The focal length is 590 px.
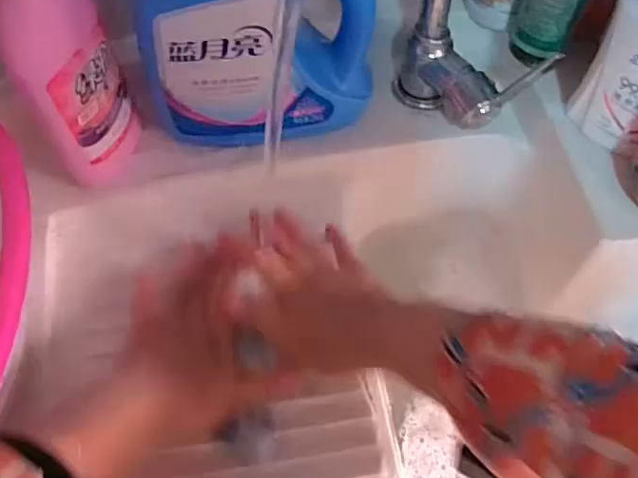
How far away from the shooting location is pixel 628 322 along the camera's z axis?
49.8 cm

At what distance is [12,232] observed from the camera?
0.331 metres

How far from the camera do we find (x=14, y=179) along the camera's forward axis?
0.351 meters

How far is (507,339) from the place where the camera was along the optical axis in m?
0.278

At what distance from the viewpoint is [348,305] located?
382 mm

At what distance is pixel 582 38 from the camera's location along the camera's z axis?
0.459 m

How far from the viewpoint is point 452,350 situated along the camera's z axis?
11.52 inches

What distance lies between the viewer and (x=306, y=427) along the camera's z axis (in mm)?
384

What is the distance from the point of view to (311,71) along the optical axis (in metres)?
0.446
